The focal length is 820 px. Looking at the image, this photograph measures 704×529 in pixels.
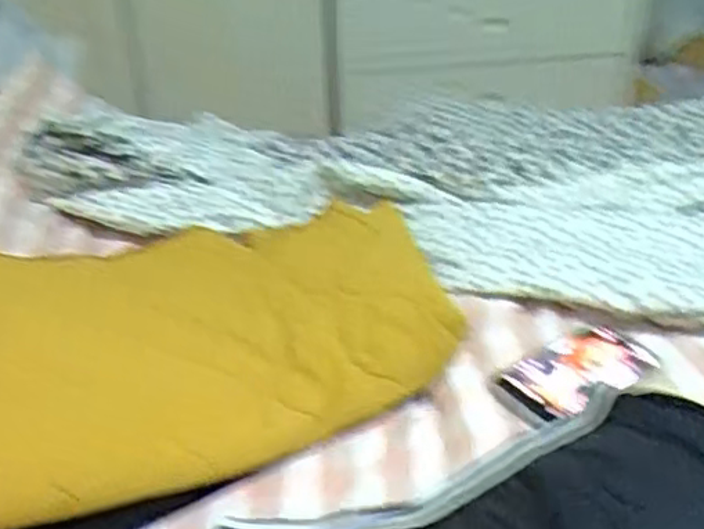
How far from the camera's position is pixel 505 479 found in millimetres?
570

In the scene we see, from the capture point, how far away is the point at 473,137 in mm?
1136

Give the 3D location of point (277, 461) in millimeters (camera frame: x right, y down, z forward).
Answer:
(-60, 160, 676)

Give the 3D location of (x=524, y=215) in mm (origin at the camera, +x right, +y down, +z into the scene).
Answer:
(191, -54, 898)

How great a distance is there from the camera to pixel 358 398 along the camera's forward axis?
0.708 m

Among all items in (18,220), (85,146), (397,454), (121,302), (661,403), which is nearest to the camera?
(661,403)

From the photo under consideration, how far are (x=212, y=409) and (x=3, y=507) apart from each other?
0.526 ft

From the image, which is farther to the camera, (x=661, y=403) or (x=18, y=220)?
(x=18, y=220)

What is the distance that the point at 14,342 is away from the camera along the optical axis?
26.05 inches

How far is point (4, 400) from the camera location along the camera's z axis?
624 millimetres

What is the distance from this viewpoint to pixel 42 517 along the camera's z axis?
598mm

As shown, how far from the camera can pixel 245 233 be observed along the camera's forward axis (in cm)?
93.8

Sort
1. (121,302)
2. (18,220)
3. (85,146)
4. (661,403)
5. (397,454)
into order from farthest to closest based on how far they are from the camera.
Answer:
1. (85,146)
2. (18,220)
3. (121,302)
4. (397,454)
5. (661,403)

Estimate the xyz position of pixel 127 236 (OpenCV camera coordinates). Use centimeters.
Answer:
(-25.5, -3.3, 96.2)

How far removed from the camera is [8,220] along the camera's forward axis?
0.888 meters

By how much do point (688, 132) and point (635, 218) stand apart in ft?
1.317

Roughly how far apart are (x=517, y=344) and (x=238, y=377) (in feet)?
0.908

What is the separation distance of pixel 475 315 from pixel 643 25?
6.804ft

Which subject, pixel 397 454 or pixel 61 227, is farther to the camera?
pixel 61 227

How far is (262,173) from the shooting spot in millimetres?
1009

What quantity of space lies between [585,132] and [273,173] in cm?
51.0

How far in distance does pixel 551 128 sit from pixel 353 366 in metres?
0.651

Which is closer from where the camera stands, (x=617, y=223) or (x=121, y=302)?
(x=121, y=302)
